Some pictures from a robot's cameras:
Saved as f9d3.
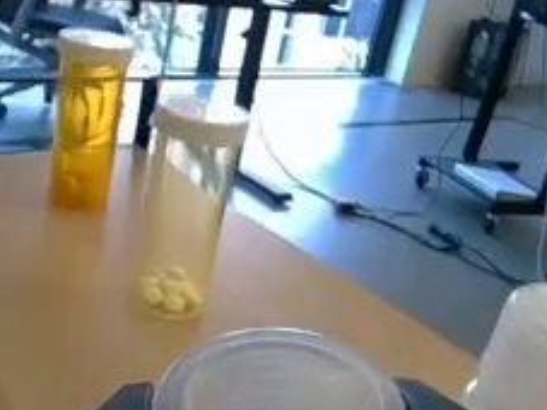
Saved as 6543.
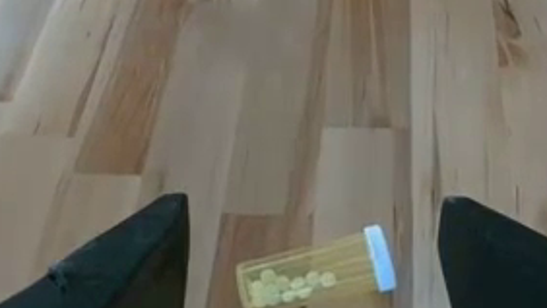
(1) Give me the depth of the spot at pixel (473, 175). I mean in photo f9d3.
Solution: around 3.49 m
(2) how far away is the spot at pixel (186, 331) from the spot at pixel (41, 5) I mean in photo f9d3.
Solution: around 3.28 m
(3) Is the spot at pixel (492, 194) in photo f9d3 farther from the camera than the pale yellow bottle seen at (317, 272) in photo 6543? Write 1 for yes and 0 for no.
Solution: 1
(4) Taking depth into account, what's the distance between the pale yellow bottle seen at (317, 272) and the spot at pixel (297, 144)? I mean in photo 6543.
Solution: around 0.07 m
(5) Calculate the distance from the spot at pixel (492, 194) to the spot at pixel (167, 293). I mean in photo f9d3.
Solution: around 3.27 m
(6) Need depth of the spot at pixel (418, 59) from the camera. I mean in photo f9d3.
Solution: around 5.39 m
